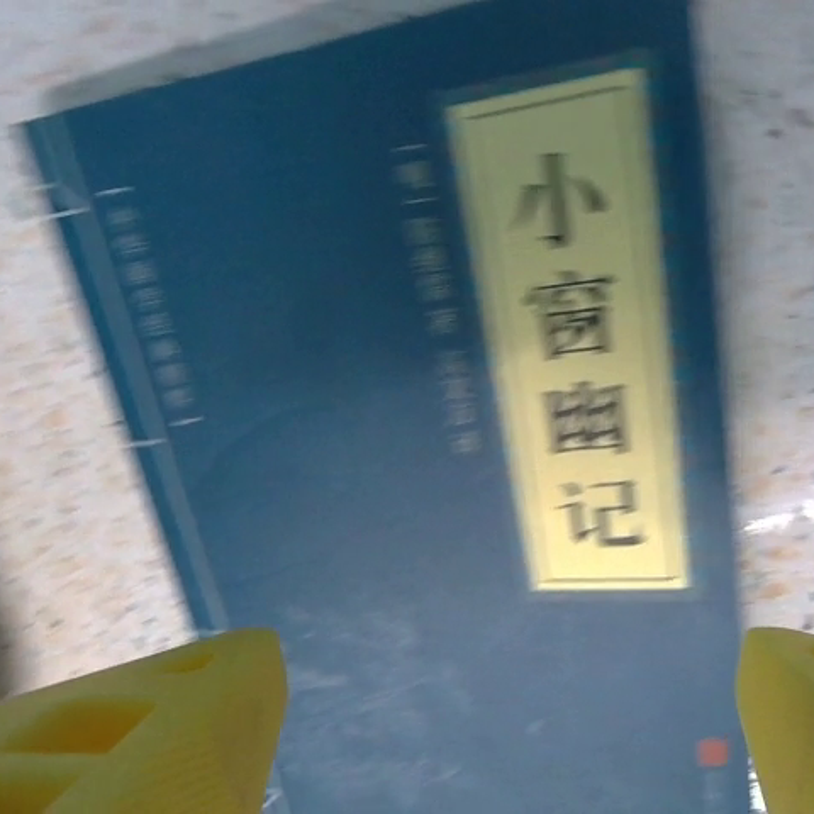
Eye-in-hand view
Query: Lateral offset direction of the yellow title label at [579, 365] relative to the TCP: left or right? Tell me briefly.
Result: To center on the yellow title label at [579, 365], the arm must translate right.
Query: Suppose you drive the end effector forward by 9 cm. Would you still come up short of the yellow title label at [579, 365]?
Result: No.
